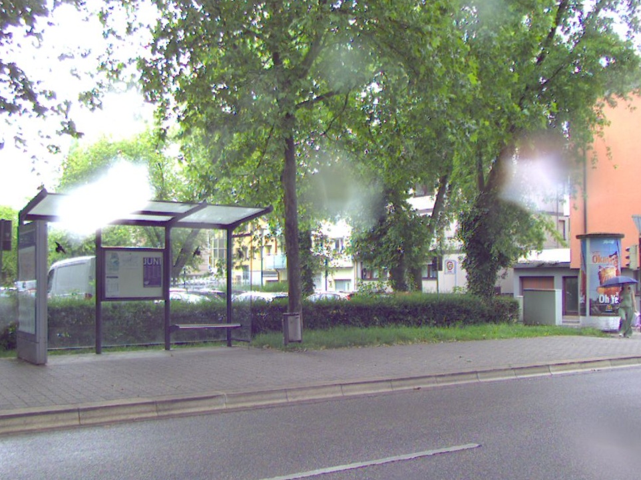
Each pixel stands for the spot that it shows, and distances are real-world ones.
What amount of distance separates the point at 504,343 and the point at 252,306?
6144 millimetres

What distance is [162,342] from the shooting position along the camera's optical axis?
13.2 meters

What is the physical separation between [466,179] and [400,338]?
25.1 feet

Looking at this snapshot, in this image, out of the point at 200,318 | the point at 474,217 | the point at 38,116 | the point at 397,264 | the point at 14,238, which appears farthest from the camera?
the point at 397,264

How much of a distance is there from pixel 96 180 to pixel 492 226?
27.1 metres

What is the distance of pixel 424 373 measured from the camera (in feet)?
35.8

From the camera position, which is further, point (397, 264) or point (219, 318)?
point (397, 264)

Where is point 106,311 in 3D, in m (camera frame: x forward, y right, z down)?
(15.01, -5.09, 1.63)

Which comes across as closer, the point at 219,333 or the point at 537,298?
the point at 219,333

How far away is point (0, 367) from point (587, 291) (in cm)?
1984

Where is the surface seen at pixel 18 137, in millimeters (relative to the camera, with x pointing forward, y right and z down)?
(13308, -6423, -2105)

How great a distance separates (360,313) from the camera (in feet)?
62.9

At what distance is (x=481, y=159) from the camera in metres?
22.2

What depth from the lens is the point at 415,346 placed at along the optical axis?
542 inches

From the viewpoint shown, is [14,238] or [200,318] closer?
[14,238]

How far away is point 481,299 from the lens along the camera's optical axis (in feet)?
73.4

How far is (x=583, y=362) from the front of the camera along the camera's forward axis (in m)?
13.7

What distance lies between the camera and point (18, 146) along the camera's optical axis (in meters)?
13.2

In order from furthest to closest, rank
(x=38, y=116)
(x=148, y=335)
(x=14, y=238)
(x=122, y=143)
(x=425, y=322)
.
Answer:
(x=122, y=143) → (x=425, y=322) → (x=148, y=335) → (x=38, y=116) → (x=14, y=238)

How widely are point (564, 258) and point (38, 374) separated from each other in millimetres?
34228

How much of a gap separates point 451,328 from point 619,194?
23.1 metres

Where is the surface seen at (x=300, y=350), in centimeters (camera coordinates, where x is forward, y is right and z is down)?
(1259, -42, 203)

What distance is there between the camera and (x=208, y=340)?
14.5 m
